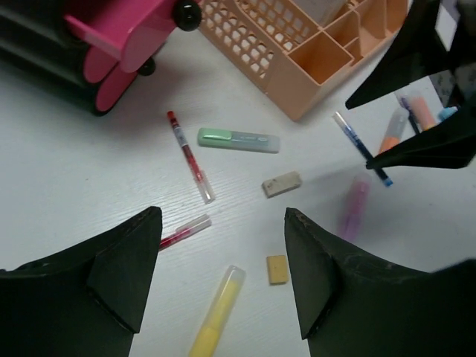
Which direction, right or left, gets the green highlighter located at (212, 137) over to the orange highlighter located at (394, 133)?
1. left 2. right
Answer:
2. right
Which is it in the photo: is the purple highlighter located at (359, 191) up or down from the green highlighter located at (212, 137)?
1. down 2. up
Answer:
1. down
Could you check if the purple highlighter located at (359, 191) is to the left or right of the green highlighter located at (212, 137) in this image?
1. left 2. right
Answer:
2. right
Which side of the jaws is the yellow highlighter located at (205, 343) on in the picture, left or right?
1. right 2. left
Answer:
2. left
